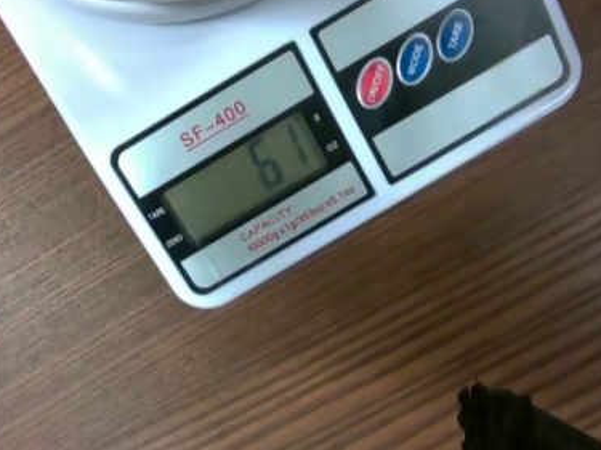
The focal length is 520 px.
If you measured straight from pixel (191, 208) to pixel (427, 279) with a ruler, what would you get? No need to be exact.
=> around 0.09 metres
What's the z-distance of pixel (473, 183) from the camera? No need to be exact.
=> around 0.19 metres
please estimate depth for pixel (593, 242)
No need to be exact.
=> around 0.20 metres
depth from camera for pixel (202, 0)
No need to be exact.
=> around 0.15 metres
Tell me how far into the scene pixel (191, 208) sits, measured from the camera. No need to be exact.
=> around 0.16 metres
